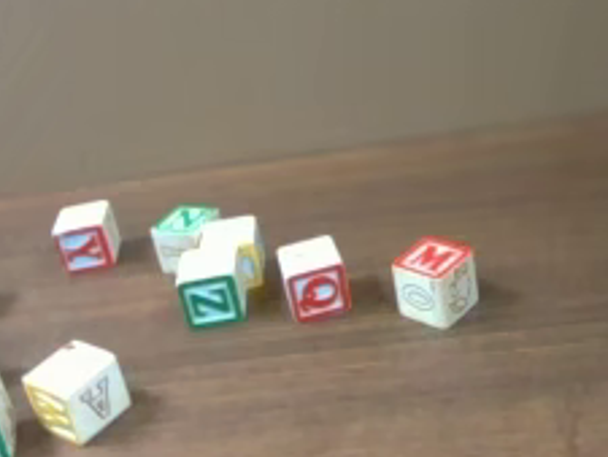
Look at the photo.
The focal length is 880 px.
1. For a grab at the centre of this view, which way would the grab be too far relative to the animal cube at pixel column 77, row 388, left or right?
right
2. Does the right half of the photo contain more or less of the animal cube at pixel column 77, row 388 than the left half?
less
